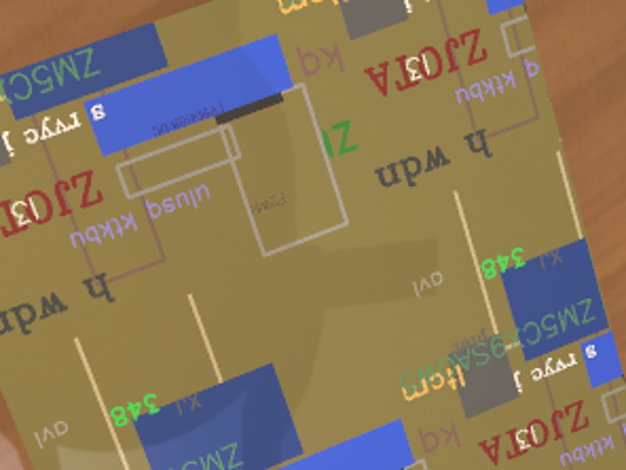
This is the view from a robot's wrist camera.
A string stretched from the book seen at 322,356 to pixel 248,392 would measure 0.7 inches.
Going straight from pixel 134,261 to pixel 15,396 covers 1.4 inches.
The distance between the camera and the book seen at 322,356 comes out to 7.3 inches.
The camera is separated from pixel 134,261 by 6.8 inches.
Pixel 20,314 has a depth from the camera of 6.5 inches.
